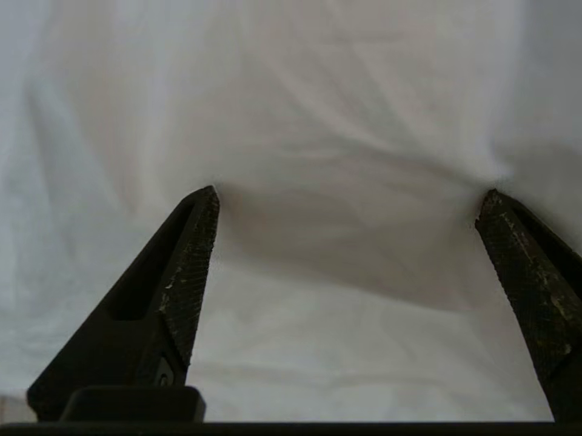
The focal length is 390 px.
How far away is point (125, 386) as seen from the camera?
66 millimetres

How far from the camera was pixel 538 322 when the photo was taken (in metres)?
0.09

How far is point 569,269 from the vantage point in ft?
0.28

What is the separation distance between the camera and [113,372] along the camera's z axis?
0.07 meters

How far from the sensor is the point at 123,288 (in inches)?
3.47

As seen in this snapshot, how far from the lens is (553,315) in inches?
3.20

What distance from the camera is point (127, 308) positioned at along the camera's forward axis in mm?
86

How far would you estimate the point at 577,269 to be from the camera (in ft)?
0.28
